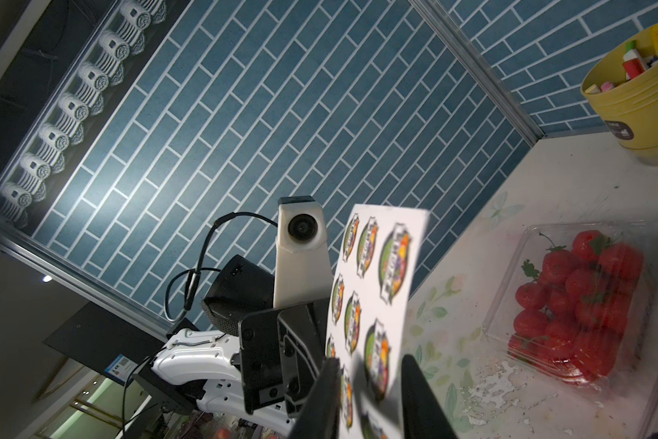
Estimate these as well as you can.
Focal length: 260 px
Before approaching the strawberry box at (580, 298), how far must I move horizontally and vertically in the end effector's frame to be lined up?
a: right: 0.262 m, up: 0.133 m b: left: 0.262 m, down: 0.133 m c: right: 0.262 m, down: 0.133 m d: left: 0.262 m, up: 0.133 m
c

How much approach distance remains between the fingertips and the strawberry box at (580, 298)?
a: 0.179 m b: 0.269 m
a

